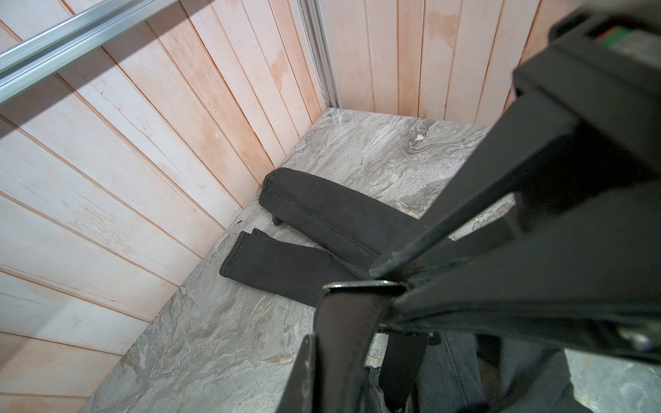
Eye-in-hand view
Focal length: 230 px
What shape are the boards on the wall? Long, narrow rectangles
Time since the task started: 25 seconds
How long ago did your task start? Your task started 25 seconds ago.
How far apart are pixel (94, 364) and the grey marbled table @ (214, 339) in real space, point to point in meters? 0.207 meters
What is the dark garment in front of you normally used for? It is worn to cover the legs.
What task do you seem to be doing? Handling or folding clothing
